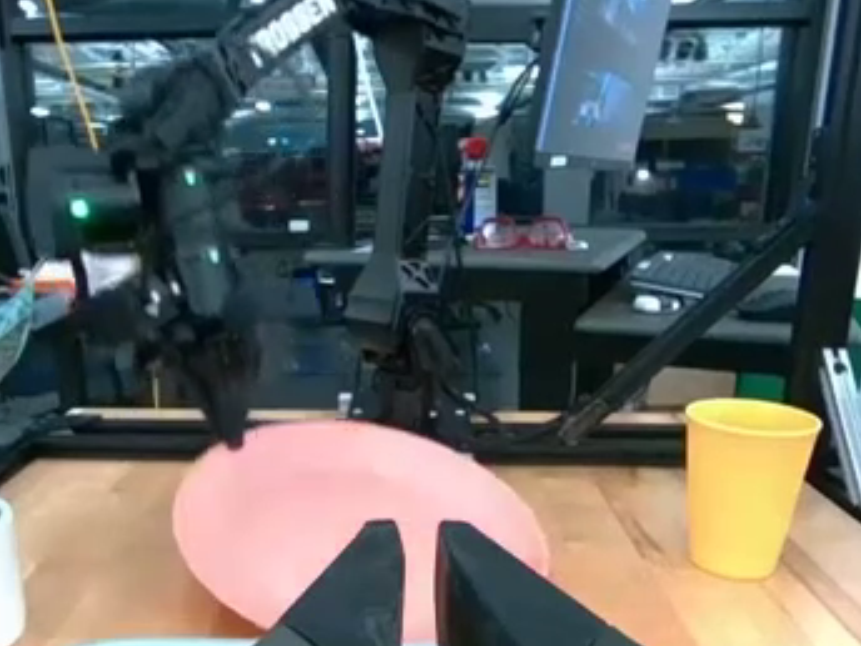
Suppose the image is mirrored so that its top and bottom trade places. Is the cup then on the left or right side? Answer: Right
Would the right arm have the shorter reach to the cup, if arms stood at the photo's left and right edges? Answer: Yes
